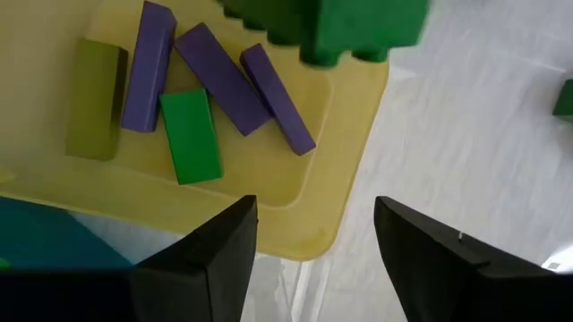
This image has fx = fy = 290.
For a 2 inches opening, is the green brick at pixel [191, 134] narrow enough? Answer yes or no.
yes

Please, the length of the green brick at pixel [191, 134]? Answer in a sentence.
That's around 2.3 inches.

camera to the green brick at pixel [191, 134] distance pls
Tell me briefly.
About 7.4 inches from the camera.

